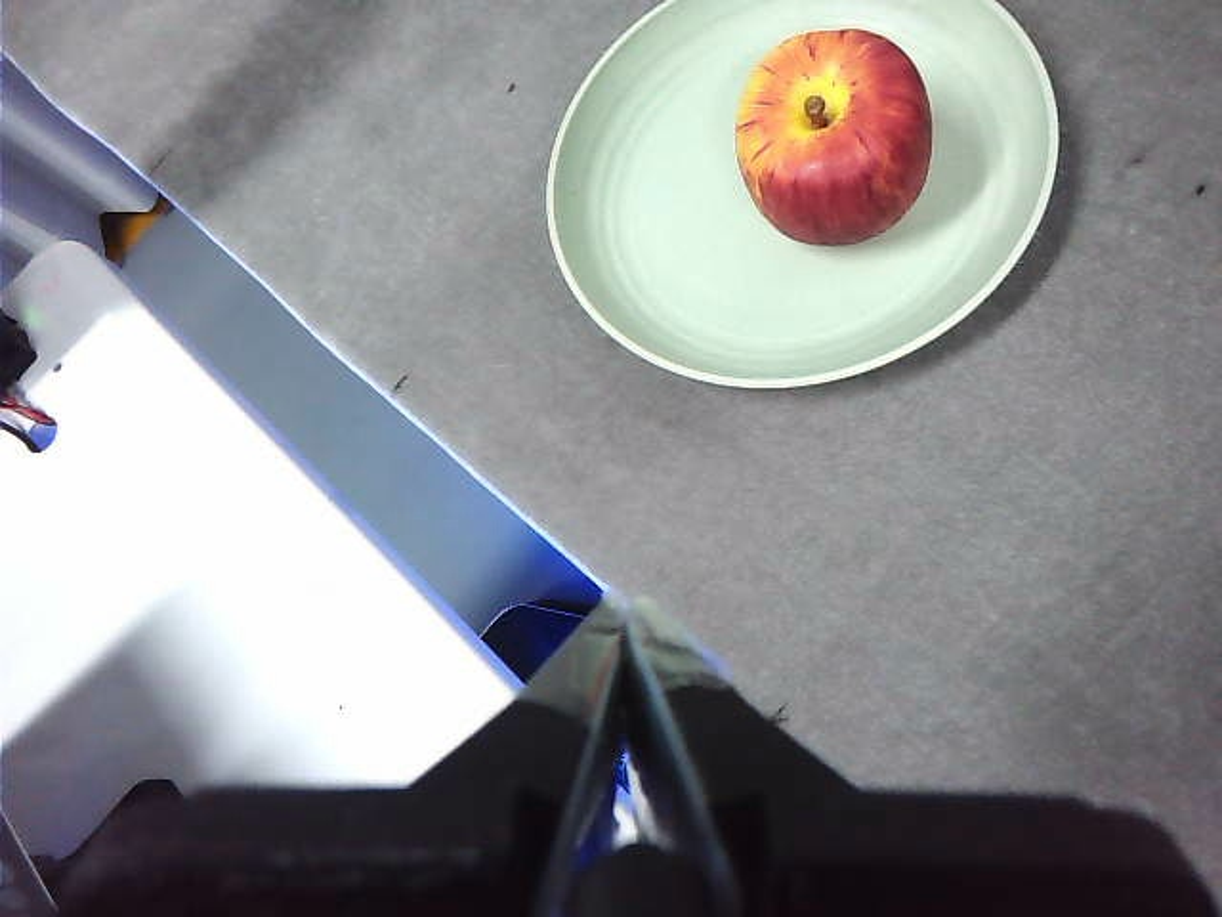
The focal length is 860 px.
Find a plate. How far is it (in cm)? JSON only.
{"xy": [669, 253], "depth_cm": 36.8}
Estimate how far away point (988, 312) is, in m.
0.33
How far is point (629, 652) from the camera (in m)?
0.11
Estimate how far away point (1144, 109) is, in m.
0.33
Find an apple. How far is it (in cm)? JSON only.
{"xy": [833, 132], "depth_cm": 29.0}
